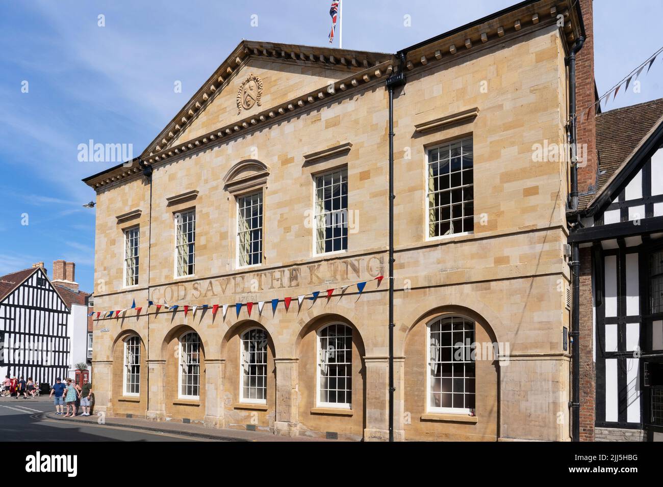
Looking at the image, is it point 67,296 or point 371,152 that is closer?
point 371,152

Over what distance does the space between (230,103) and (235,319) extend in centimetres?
706

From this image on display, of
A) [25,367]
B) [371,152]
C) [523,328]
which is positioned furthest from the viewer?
[25,367]

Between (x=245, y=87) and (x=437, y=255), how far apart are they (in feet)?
30.6

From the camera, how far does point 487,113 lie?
14.4 metres

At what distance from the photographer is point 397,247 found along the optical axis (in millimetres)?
15500

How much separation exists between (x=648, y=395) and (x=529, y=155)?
550 centimetres

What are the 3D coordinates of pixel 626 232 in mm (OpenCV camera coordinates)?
(6087, -226, 13234)

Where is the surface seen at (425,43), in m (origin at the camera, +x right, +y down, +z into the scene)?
(2.25, -4.79, 15.32)

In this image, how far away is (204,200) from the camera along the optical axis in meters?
21.1

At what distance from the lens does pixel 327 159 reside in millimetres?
17453

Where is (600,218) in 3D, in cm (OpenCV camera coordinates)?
(583, -54, 1392)

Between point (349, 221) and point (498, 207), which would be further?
point (349, 221)

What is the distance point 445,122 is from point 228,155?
819 centimetres

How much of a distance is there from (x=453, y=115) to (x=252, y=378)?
9.71 m

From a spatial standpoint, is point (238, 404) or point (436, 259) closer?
point (436, 259)

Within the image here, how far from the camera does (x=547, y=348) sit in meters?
12.8

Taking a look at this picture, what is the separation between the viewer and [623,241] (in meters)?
13.6

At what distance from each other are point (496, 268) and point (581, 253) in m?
2.01

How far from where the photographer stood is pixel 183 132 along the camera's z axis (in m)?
22.5

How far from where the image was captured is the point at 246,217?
19938 mm

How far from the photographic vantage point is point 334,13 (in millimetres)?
18547
